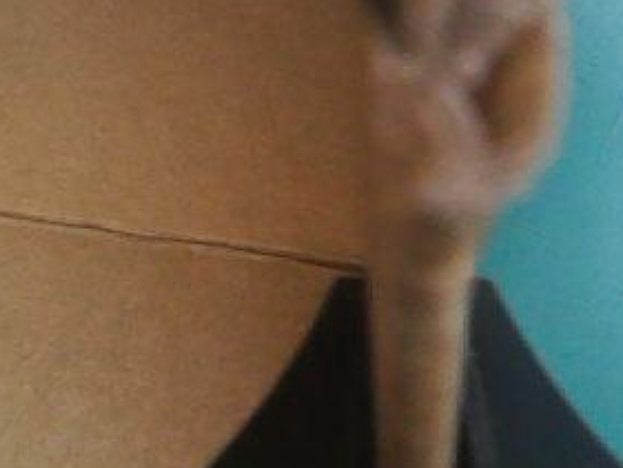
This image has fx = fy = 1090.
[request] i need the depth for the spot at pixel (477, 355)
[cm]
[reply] 10.1
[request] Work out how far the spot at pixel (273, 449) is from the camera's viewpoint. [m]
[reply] 0.088
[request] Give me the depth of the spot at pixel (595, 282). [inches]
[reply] 9.4
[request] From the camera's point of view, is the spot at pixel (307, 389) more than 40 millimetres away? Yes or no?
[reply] Yes.
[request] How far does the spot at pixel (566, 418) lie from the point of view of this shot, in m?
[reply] 0.093
